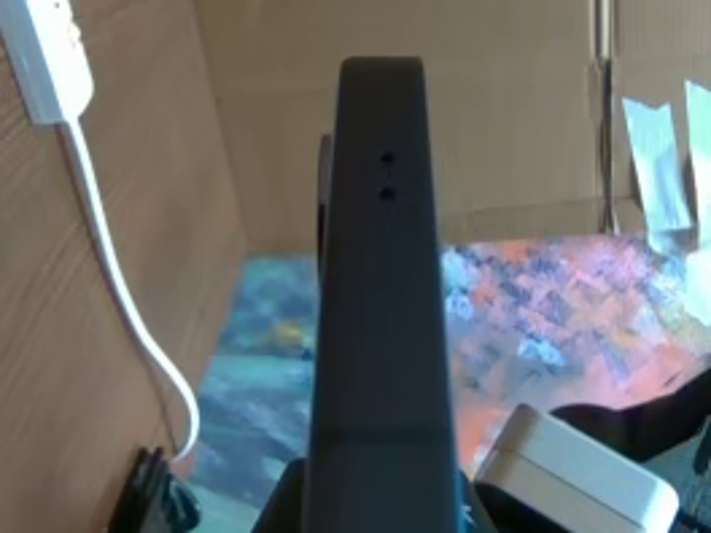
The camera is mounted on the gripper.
**Question:** Is point (x=381, y=230) nearer to the camera than point (x=92, y=456), or the other way round?
**Answer:** Point (x=381, y=230).

**Question:** Check if point (x=87, y=364) is closer to camera than point (x=467, y=109). Return a boolean.
**Answer:** True

**Question:** Tell me the distance between point (x=87, y=364) and point (x=92, y=456).
**Answer:** 6.4 cm.

**Question:** Which is farther from the spot the photo was taken from, point (x=262, y=286) or point (x=17, y=375)?
**Answer:** Point (x=262, y=286).

**Question:** Could you tell me how far apart point (x=467, y=109) and point (x=17, y=375) really are?
**Answer:** 57.5 cm.

**Question:** Tell me the distance between point (x=464, y=372) and point (x=381, y=230).
**Answer:** 107.6 cm.

**Question:** How far away from the viewer does point (x=464, y=372) sit?
**Answer:** 115.1 cm.

